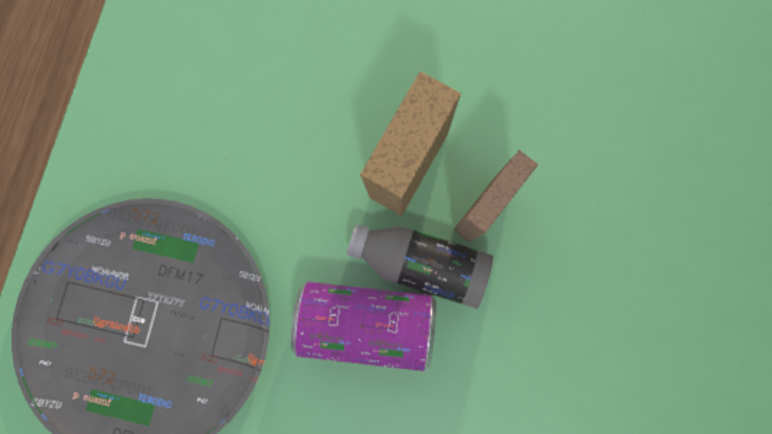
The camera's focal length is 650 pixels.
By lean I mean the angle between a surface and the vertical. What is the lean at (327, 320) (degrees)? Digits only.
85
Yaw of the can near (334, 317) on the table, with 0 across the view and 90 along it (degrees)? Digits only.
6
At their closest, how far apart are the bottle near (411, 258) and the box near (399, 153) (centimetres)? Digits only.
1.1
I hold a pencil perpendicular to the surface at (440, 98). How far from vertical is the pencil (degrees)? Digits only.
0
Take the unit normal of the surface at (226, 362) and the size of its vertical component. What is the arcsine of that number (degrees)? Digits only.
90
